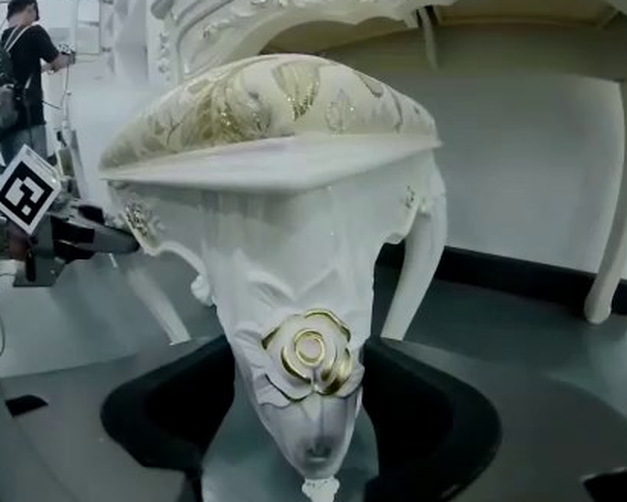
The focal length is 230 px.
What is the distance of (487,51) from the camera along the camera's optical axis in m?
0.305

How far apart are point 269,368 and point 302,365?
0.46 inches

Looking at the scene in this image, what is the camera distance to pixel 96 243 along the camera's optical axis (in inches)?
8.29

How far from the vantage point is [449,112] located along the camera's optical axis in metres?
0.425

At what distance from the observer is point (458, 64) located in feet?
1.158

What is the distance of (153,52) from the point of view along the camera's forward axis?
682mm

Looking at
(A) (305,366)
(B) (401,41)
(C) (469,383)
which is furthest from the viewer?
(B) (401,41)

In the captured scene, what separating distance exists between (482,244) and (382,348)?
62.8 centimetres

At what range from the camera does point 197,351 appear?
0.070 m

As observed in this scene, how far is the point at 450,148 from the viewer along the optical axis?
0.471 meters

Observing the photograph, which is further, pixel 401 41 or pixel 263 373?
pixel 401 41

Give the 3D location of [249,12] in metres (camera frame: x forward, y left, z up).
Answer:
(0.184, 0.076, 0.279)

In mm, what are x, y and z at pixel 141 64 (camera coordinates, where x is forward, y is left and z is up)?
(1019, 1162, 1211)

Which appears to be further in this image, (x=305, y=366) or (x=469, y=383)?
(x=305, y=366)

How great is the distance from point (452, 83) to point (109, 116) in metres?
1.181

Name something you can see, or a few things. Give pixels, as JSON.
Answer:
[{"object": "person", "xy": [16, 46]}]

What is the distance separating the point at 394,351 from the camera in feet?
0.236

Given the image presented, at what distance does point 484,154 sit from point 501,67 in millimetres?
196
